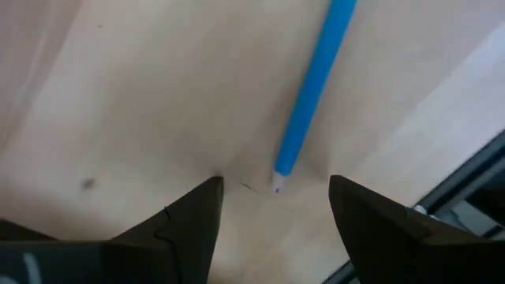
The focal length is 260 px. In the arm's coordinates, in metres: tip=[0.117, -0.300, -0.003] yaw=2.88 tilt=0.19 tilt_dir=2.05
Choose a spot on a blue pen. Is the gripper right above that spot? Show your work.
Blue pen: at (311, 94)
Going straight down, the gripper lands at: (272, 171)
Offset right in the image ~ 0.015 m
Offset up in the image ~ 0.037 m
Image right, in the arm's axes = (cos(yaw), sin(yaw)) = (cos(2.88), sin(2.88)) = (-0.966, 0.259)
Image up, in the arm's axes = (-sin(yaw), cos(yaw)) = (-0.259, -0.966)
Move = offset right * image right + offset up * image up = 0.015 * (-0.966, 0.259) + 0.037 * (-0.259, -0.966) = (-0.024, -0.032) m
Goal = tip + move = (0.117, -0.300) + (-0.024, -0.032) = (0.093, -0.332) m
Distance to move = sqrt((-0.024)**2 + (-0.032)**2) = 0.040 m
Lined up (within 0.02 m)? 0.040 >= 0.02, so no
